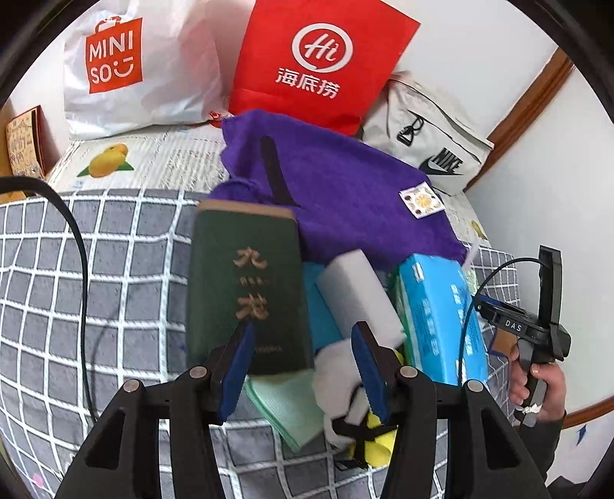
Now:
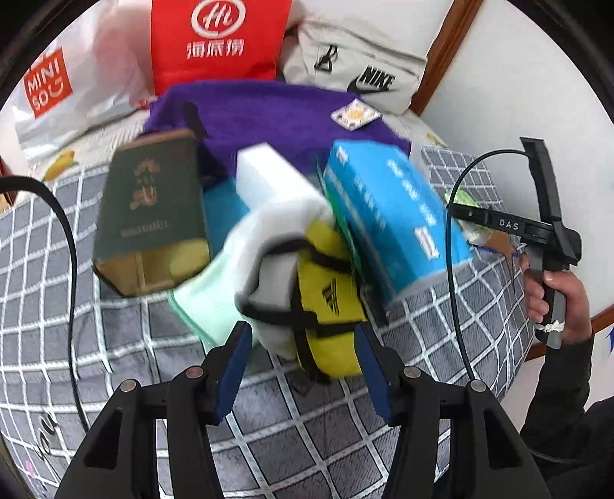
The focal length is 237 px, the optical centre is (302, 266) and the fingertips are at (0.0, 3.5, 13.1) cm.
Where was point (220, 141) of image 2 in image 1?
[312, 222]
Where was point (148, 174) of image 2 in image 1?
[253, 272]
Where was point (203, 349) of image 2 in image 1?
[272, 433]
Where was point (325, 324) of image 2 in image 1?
[373, 428]
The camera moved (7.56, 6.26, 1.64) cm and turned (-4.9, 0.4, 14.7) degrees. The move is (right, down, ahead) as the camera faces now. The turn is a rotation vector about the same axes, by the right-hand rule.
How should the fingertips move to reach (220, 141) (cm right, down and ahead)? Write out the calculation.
In image 1: (312, 222)
Lens distortion: too large to triangulate
Depth by eye ≈ 19.0 cm
Right of the camera ≈ -7.7 cm
Down from the camera ≈ -11.8 cm
Offset = (right, down, depth) - fingertips = (-7.7, -11.8, 19.0) - (0.0, 3.5, 13.1) = (-7.7, -15.3, 5.9) cm
Between the fingers? no
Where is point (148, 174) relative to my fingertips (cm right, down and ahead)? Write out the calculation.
In image 1: (253, 272)
Lens distortion: too large to triangulate
Depth by eye ≈ 13.0 cm
Right of the camera ≈ -10.8 cm
Down from the camera ≈ -6.4 cm
Offset = (right, down, depth) - fingertips = (-10.8, -6.4, 13.0) - (0.0, 3.5, 13.1) = (-10.8, -9.9, -0.1) cm
Between the fingers? no
